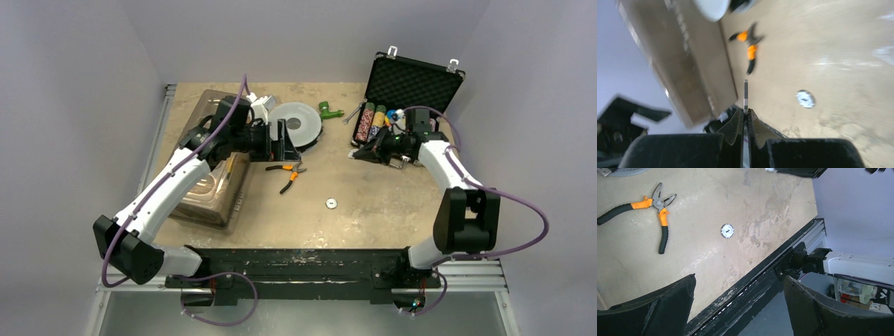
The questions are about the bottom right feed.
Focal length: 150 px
**Question:** On which side, left or right, of the fingers is the small round button seen at (727, 231)?
**Answer:** Left

**Question:** What distance along the pointing axis separates the jaws from the small round button seen at (727, 231)? Roughly is fine.
**Answer:** 24cm

